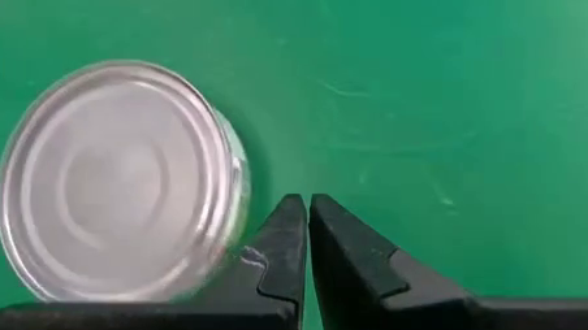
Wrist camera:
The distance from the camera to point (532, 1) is 158 mm.
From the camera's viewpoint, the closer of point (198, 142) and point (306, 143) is point (198, 142).
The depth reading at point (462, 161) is 153 mm.
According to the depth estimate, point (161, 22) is 180 mm from the camera.
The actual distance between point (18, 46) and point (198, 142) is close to 120 mm.
